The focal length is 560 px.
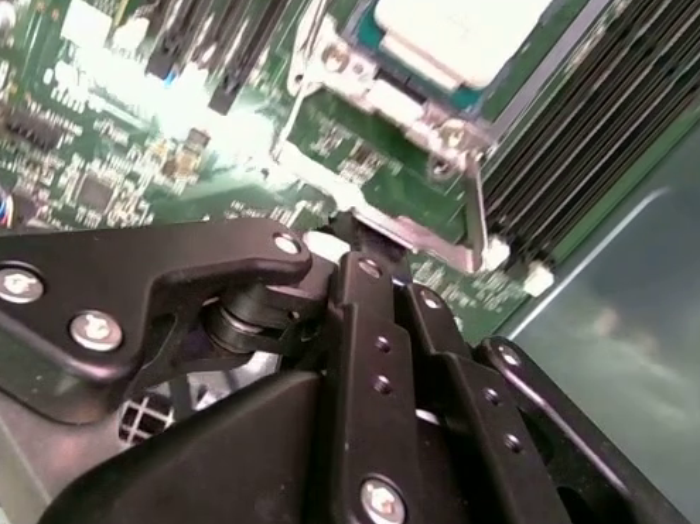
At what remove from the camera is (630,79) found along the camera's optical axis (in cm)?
18.3

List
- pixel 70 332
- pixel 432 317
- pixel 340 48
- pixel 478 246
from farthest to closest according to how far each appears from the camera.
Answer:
pixel 478 246
pixel 340 48
pixel 432 317
pixel 70 332

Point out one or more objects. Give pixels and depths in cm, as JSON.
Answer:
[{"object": "lever", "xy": [475, 211], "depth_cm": 19.7}, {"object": "cpu", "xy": [470, 6], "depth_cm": 16.6}]

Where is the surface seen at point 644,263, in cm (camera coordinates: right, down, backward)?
(9.6, 0.1, -18.8)

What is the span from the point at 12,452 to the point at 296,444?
0.116 ft

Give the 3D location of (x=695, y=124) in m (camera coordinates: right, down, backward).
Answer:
(0.117, -0.047, -0.195)

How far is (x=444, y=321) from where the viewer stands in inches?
4.93

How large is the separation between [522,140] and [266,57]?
8.9 centimetres

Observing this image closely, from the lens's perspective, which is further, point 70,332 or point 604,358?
point 604,358

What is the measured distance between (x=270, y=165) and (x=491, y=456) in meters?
0.139

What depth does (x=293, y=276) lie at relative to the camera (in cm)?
11.3

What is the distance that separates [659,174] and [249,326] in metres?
0.160

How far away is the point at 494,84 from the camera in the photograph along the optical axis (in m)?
0.181

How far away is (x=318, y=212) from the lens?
20.7 cm

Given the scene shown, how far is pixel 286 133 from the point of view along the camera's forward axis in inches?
7.54

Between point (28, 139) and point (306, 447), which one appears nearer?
point (306, 447)

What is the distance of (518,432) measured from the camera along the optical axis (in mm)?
92

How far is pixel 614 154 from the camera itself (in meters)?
0.196
